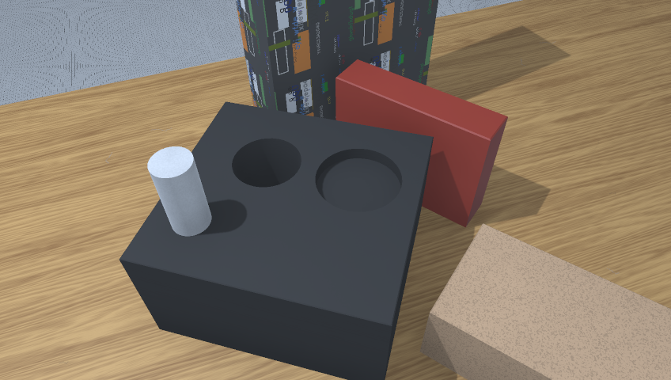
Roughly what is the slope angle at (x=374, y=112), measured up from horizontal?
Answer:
Around 90°
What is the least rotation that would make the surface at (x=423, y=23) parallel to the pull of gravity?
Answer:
Around 0°
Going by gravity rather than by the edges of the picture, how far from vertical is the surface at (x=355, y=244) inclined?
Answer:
Around 90°
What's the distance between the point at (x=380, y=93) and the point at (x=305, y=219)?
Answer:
Around 11 centimeters
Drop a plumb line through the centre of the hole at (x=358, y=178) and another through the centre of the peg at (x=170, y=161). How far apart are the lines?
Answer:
Around 9 centimeters
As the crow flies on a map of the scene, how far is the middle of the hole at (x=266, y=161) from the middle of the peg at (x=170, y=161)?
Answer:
Around 6 centimeters
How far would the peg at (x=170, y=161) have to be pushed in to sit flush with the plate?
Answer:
Around 4 centimeters
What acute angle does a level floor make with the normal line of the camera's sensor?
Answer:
Around 48°
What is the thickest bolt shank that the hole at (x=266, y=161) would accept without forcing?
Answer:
Around 4 centimeters
